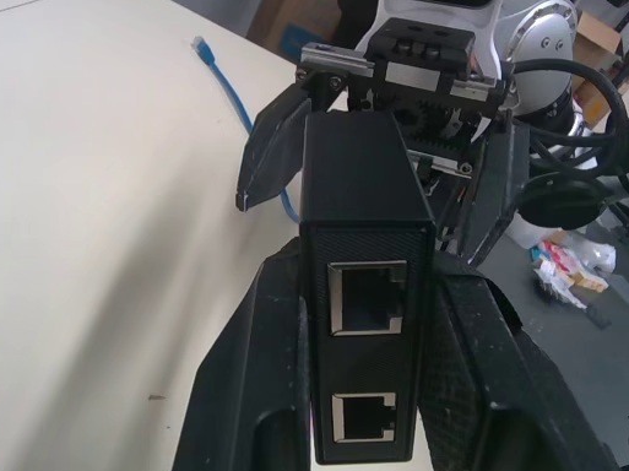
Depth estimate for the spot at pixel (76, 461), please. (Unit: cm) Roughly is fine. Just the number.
19
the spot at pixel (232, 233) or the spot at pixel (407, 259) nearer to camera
spot at pixel (407, 259)
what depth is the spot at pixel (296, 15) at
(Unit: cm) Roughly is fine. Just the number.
94
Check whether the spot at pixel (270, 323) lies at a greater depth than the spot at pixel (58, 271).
no
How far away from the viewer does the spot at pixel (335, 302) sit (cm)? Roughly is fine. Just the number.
8
